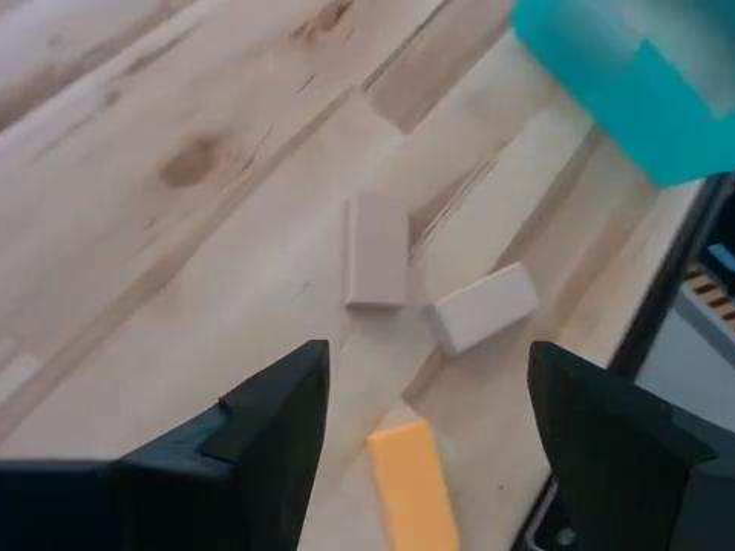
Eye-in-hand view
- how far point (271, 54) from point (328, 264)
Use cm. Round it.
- ~12 cm
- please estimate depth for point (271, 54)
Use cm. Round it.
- 28 cm.
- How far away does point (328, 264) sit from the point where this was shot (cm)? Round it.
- The camera is 26 cm from point (328, 264).
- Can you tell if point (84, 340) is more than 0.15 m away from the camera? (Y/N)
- Y
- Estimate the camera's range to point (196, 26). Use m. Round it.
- Roughly 0.27 m.
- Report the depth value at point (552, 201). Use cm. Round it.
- Estimated at 31 cm.
